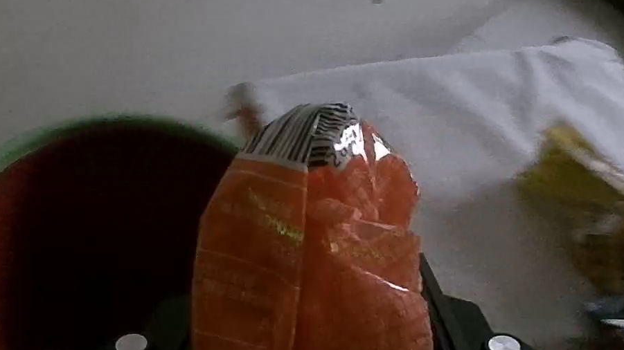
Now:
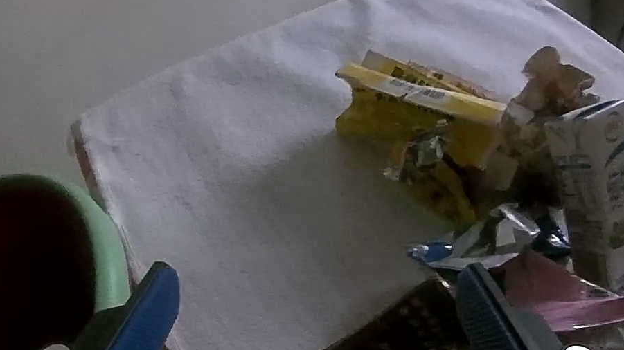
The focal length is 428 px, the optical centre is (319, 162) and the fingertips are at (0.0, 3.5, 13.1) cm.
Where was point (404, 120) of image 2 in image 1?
[582, 191]
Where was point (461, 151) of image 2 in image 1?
out of view
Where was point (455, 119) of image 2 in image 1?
out of view
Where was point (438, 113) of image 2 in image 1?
[621, 196]
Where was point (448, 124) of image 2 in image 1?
out of view
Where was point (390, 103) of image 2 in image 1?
[578, 172]
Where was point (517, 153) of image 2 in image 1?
out of view
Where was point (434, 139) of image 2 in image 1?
[613, 216]
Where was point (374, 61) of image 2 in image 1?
[564, 130]
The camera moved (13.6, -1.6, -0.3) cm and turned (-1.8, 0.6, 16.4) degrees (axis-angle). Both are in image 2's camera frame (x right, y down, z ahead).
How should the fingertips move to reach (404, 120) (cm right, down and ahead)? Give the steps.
Same point in image 1: (582, 191)
Lens distortion: too large to triangulate
Depth ≈ 27.4 cm
Right of the camera = (x - centre x) * depth / focal length = (404 - 319) * 27.4 / 428 = 5.4 cm
Down from the camera = (y - centre y) * depth / focal length = (120 - 162) * 27.4 / 428 = -2.7 cm
Offset = (right, down, depth) - fingertips = (5.4, -2.7, 27.4) - (0.0, 3.5, 13.1) = (5.4, -6.2, 14.3) cm
If I closed now, would that point be between the fingertips? no
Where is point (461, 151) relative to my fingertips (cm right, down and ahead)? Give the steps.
Same point in image 1: out of view, so can't triangulate
Depth ≈ 25.2 cm
Right of the camera ≈ 8.7 cm
Down from the camera ≈ -0.6 cm
Offset = (right, down, depth) - fingertips = (8.7, -0.6, 25.2) - (0.0, 3.5, 13.1) = (8.7, -4.1, 12.1) cm
If I closed now, would that point be between the fingertips? no
